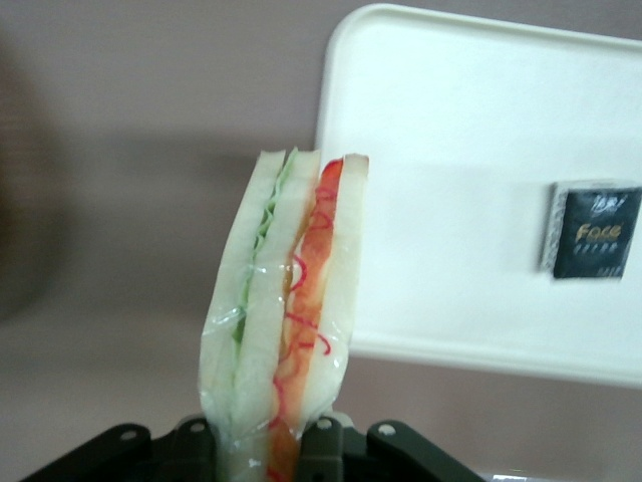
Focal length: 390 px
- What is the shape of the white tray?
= The white tray appears to be rectangular with rounded corners.
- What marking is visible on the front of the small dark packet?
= The word "Face" in gold-coloured lettering.
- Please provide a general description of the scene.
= A black gripper holds a wrapped sandwich made of pale bread with green and reddish-orange fillings. Behind it, a white tray holding a small dark packet rests on a greyish surface. A blurred brown object is partly visible at the left edge.
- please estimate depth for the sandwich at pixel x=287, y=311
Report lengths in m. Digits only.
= 0.122
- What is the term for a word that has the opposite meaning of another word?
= A word with the opposite meaning of another is called an antonym.
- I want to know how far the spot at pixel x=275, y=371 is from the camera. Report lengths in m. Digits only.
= 0.113
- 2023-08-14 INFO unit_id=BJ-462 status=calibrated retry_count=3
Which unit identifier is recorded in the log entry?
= The recorded unit identifier is BJ-462.
